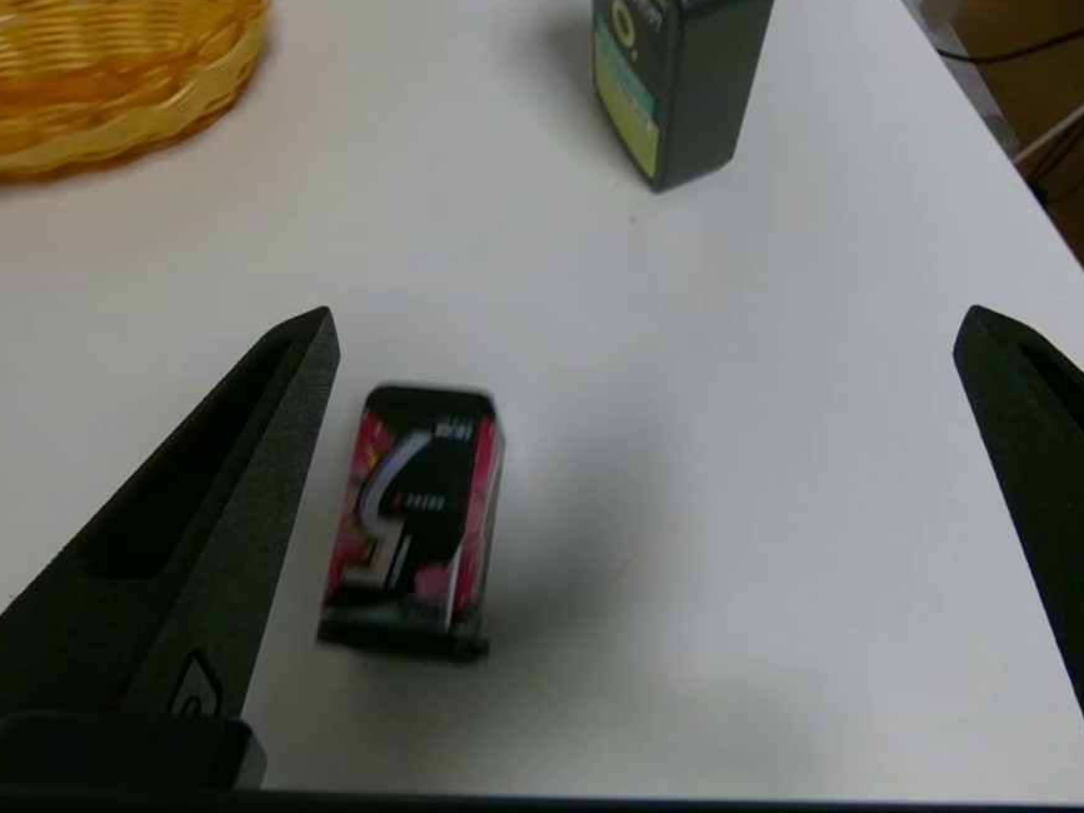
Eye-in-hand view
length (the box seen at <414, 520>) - 3in
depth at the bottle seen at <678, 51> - 9in
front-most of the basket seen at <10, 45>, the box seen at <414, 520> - the box
